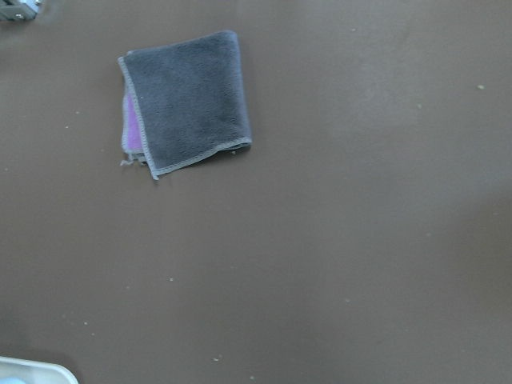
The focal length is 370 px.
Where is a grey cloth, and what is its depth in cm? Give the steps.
Location: (184, 86)
Edges: (137, 116), (242, 93)
Size in the image = √((242 − 137)² + (116 − 93)²) = 107 px
True size ≈ 11.1 cm
Distance = focal length × true size / size in the image = 370 × 11.1 / 107 = 38.4 cm
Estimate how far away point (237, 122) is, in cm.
35.6
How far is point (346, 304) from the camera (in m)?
0.328
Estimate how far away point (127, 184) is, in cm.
37.8
